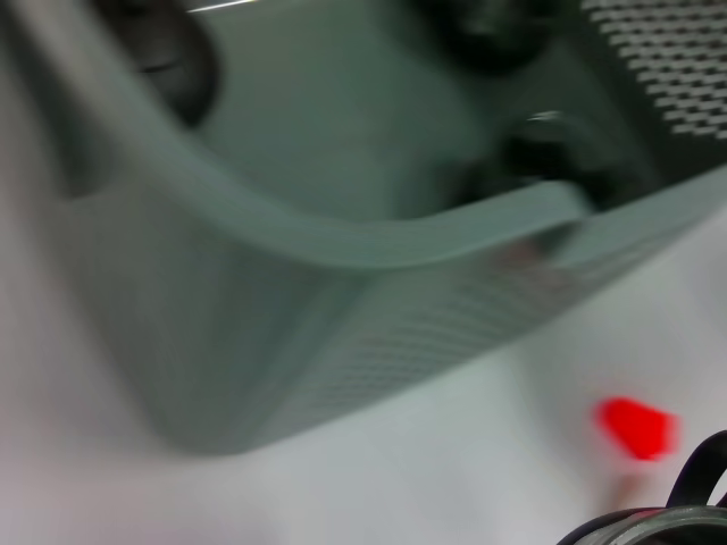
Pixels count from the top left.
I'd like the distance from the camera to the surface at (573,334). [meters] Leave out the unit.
0.362
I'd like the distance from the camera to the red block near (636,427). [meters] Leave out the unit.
0.341
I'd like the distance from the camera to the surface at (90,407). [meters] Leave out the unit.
0.276
